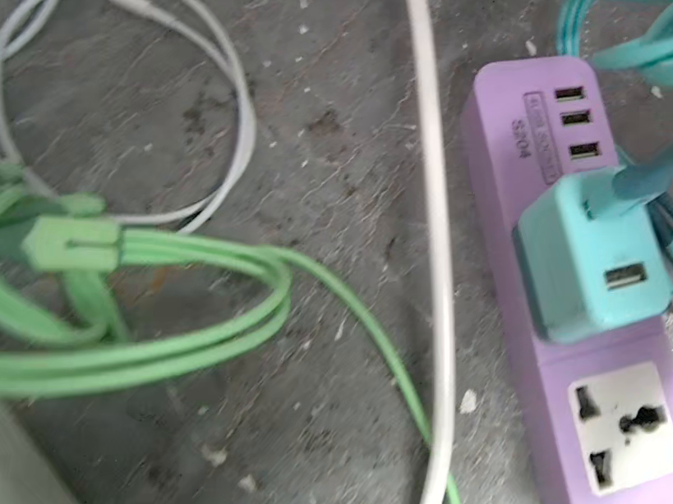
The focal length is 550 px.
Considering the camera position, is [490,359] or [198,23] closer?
[490,359]

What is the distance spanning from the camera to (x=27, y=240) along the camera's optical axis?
0.183 metres

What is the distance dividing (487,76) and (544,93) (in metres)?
0.022

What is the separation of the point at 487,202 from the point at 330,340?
0.073 m

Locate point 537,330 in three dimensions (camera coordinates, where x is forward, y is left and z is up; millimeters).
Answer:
(172, -66, -24)

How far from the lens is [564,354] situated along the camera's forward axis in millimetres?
170

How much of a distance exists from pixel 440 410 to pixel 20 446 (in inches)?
4.78

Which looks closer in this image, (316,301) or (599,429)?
(599,429)

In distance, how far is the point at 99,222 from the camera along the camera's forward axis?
192 millimetres

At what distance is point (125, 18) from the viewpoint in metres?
0.235

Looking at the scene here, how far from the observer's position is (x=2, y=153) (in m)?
0.224

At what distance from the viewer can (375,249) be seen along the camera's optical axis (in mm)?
212

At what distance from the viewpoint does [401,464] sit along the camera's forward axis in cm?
19.4

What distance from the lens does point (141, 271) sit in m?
0.214

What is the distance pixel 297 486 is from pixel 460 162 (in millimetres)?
125

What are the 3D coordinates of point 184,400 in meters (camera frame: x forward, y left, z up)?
(0.203, 0.046, -0.045)

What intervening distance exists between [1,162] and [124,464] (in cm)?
9.3

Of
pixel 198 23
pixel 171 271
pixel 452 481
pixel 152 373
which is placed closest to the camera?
pixel 152 373

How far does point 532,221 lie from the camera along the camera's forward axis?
0.506 feet

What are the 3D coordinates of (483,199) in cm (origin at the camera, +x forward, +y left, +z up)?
(20.3, -5.6, 1.9)

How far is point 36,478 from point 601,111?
208 mm

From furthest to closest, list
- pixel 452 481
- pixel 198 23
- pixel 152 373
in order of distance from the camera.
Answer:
1. pixel 198 23
2. pixel 452 481
3. pixel 152 373
